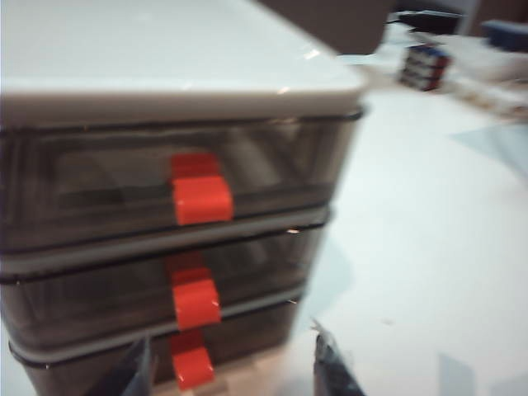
Prompt: Am I to the right of the top drawer seen at (x=76, y=186), meaning I should slide left? (Y/N)
Response: Y

Prompt: What's the approach distance from the fingertips to the top drawer seen at (x=76, y=186)?
Response: 3.4 cm

